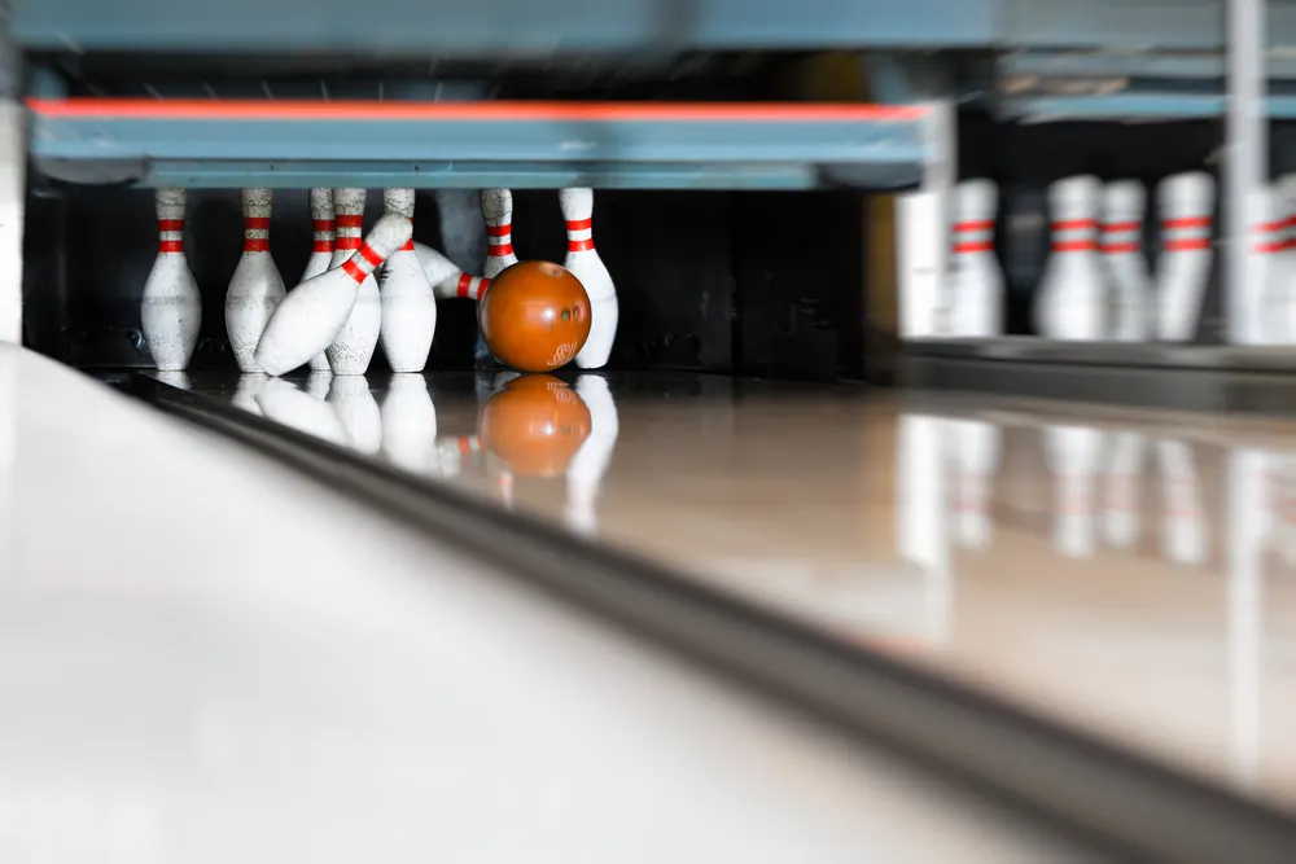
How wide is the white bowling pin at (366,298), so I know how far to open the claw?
0.10 meters

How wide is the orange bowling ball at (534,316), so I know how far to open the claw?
0.21 meters

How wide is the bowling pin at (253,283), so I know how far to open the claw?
0.11 meters

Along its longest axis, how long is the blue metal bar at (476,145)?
1.57 meters

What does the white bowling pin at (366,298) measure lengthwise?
0.36 meters

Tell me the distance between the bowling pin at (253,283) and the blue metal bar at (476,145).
0.79 meters

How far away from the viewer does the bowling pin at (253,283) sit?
4.44 meters

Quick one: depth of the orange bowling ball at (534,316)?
4.04 meters

